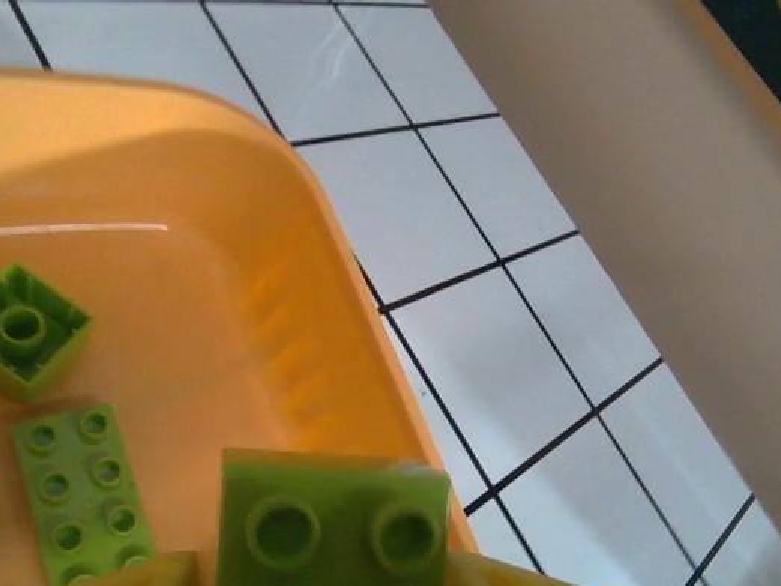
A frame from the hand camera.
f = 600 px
Query: Say someone nudges the orange tray at pixel [206, 196] straight away from the middle of the picture. Would it slide right or left?
Result: left
Query: If a crop mistakenly cut the part of the orange tray at pixel [206, 196] out of the photo, which half was removed, right or left?
Result: left
